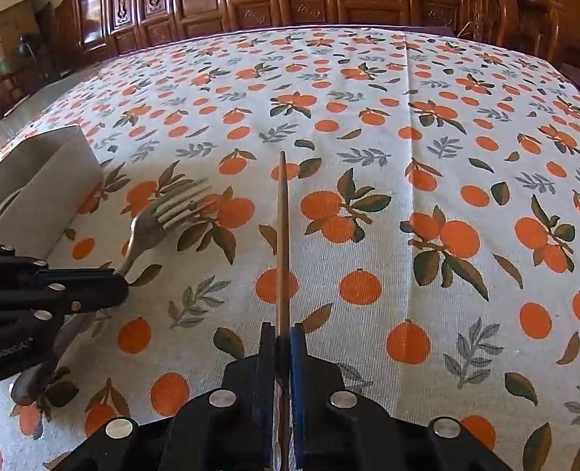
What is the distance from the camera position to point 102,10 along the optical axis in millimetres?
1224

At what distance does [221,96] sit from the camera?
1.141ft

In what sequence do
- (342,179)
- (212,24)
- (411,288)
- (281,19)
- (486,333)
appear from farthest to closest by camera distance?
(212,24) > (281,19) > (342,179) > (411,288) > (486,333)

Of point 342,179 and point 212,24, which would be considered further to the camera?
point 212,24

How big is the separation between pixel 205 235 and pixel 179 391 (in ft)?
0.318

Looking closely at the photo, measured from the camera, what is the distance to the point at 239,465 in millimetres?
62

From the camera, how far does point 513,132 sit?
24.6cm

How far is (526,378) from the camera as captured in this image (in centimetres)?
11.2

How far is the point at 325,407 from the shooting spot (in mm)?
75

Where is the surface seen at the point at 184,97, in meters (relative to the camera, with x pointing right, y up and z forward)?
(-0.128, 0.172, 0.368)

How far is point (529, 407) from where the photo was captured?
10.2 cm

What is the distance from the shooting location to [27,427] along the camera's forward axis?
0.379 feet

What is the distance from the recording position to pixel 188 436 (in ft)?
0.196

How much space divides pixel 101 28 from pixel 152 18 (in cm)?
37.3

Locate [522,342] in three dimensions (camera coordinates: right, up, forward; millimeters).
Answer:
(113, -50, 124)

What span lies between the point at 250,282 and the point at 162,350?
0.057m

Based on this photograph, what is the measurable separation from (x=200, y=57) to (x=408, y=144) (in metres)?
0.430

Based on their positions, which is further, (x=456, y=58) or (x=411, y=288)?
(x=456, y=58)

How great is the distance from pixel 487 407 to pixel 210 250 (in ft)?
0.547

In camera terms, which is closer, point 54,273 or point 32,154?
point 54,273

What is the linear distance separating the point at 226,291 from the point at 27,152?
11.43 inches

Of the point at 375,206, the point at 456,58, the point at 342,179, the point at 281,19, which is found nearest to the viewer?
the point at 375,206

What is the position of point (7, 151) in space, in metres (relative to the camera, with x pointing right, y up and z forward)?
(-0.514, 0.165, 0.425)
